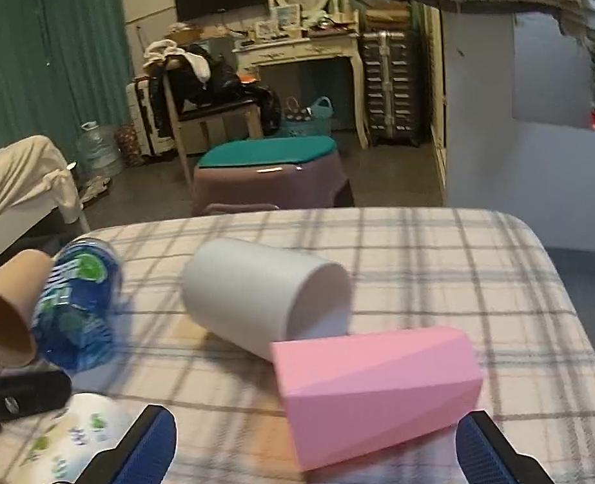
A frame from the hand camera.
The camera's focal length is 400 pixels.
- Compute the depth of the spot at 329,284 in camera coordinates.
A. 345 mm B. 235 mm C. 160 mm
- B
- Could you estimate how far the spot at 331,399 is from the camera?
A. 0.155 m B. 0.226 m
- A
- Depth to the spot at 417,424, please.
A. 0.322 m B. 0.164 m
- B
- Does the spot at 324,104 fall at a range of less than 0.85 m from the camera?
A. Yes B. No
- B
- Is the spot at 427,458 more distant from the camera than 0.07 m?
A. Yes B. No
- A
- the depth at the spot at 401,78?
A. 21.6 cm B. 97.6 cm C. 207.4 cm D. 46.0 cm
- C
